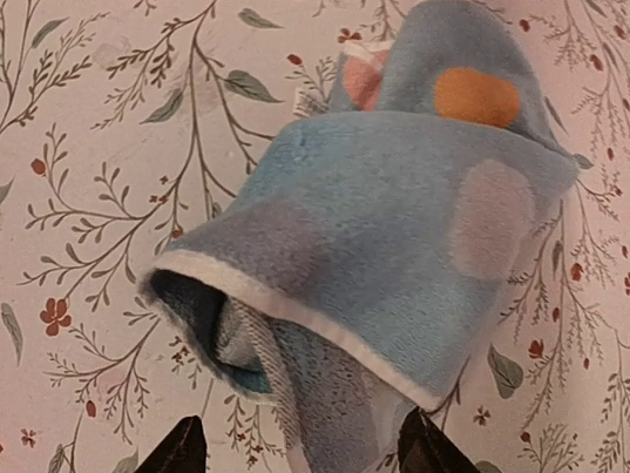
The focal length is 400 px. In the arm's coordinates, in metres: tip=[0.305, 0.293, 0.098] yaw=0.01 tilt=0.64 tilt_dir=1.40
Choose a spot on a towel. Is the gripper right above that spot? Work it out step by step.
Towel: pixel (338, 296)
Spot straight below the gripper: (292, 412)
Gap right in the image ≈ 0.014 m
Gap up in the image ≈ 0.036 m
Image right, in the arm's axes = (cos(yaw), sin(yaw)) = (cos(0.01), sin(0.01)) = (1.000, 0.010)
Image up, in the arm's axes = (-sin(yaw), cos(yaw)) = (-0.010, 1.000)
Move = gap right × image right + gap up × image up = 0.014 × (1.000, 0.010) + 0.036 × (-0.010, 1.000) = (0.014, 0.036) m
Goal = tip + move = (0.305, 0.293) + (0.014, 0.036) = (0.319, 0.329) m
Length of the move = √(0.014² + 0.036²) = 0.039 m
Lined up (within 0.02 m)? 0.039 ≥ 0.02, so no
